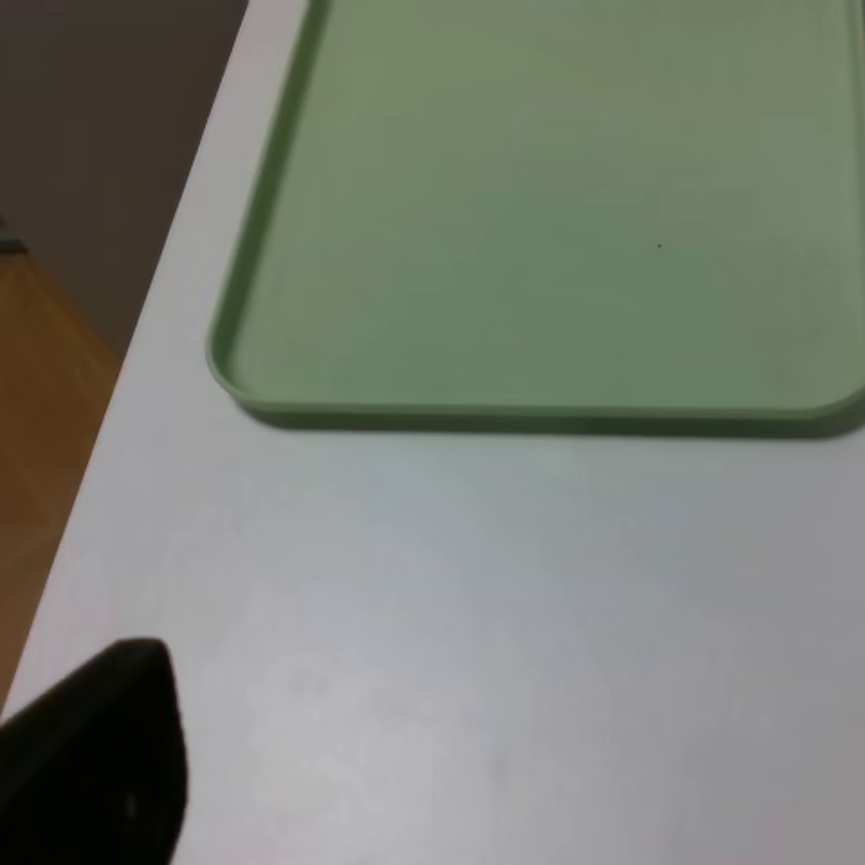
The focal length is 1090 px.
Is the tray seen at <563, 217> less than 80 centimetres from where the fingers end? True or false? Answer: True.
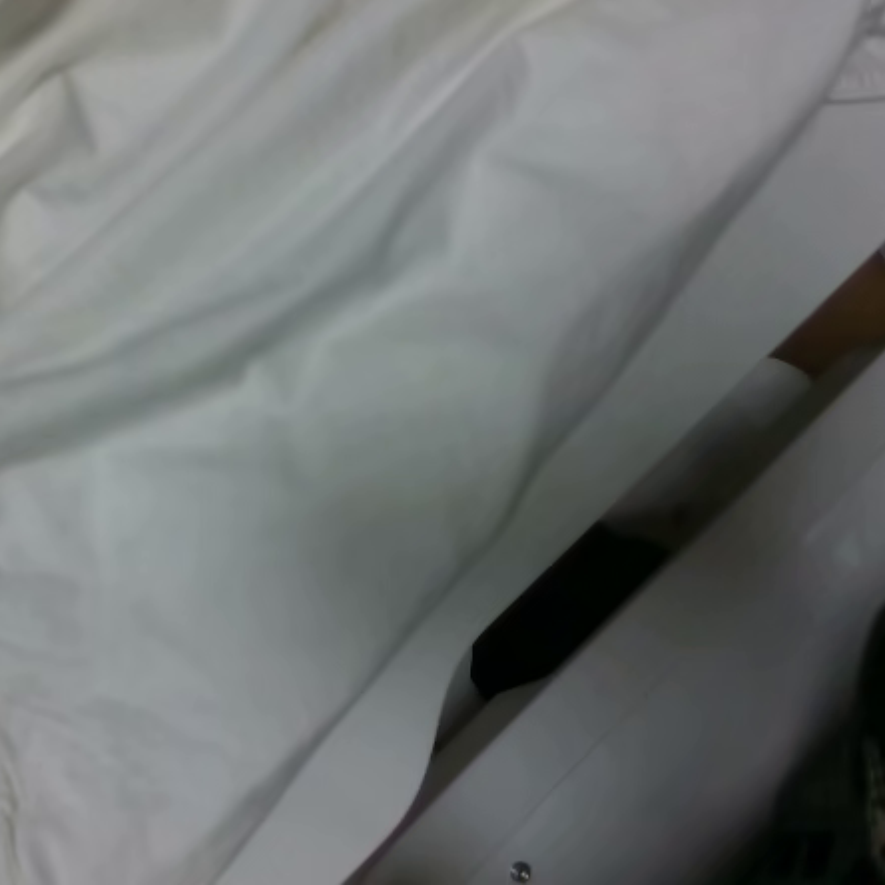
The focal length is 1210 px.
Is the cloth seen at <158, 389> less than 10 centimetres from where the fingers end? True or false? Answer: False.
